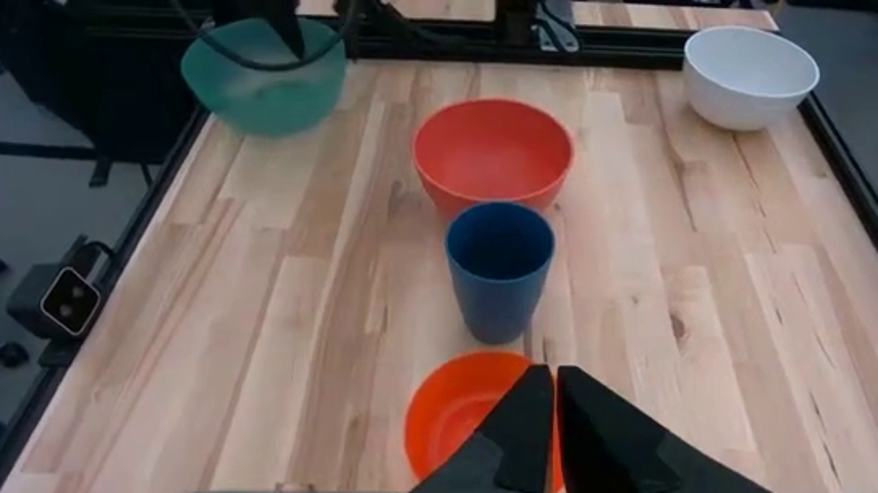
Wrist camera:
Please tell me how long the tall dark blue plastic cup is.
0.106 metres.

the tall dark blue plastic cup how wide
0.075 metres.

the orange bowl at <469, 382> vs the green bowl at <270, 104>, which is further away
The green bowl.

please estimate depth for the tall dark blue plastic cup
0.411 metres.

